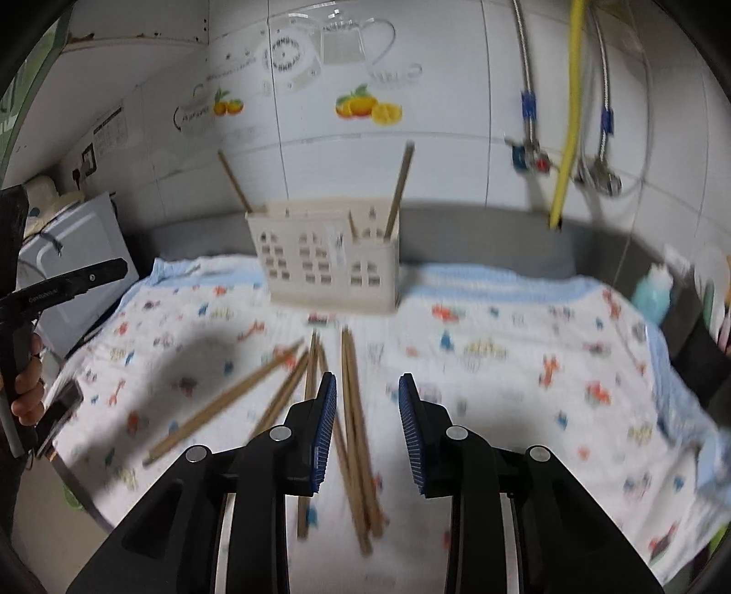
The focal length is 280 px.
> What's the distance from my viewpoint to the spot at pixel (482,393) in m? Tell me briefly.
Roughly 0.263 m.
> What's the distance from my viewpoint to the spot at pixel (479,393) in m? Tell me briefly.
Roughly 0.265 m.
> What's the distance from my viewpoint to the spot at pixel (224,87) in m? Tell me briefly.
Roughly 0.325 m.
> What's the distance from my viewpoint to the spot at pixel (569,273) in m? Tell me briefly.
Roughly 0.411 m.
